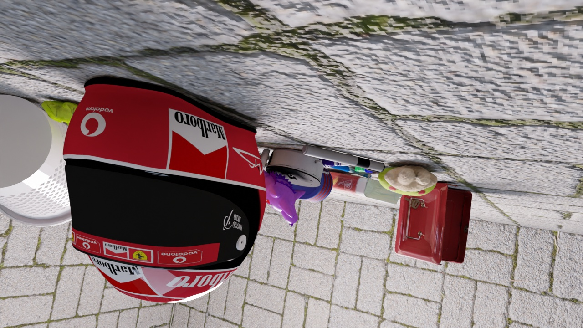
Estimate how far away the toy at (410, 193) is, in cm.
64.8
